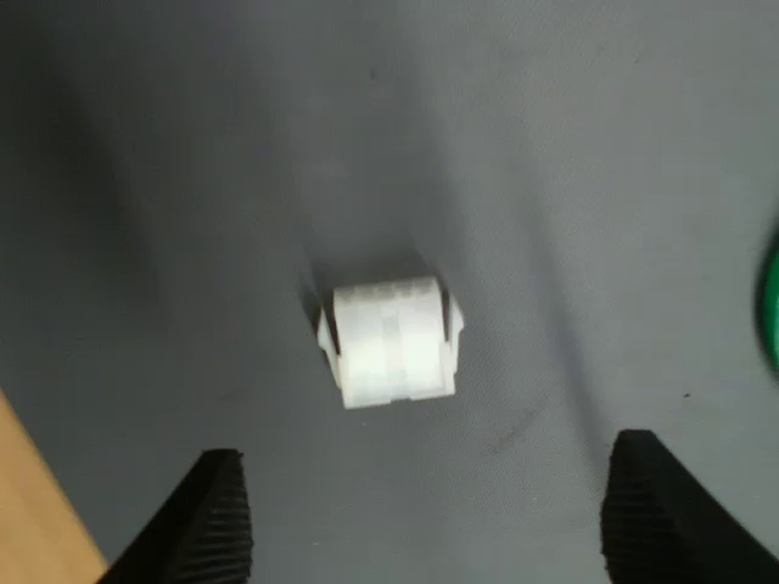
Question: In this picture, how far from the camera is the white terminal located at [396, 352], in mm?
Answer: approx. 162 mm

Question: The white terminal located at [396, 352]: how wide, in mm?
Answer: approx. 31 mm

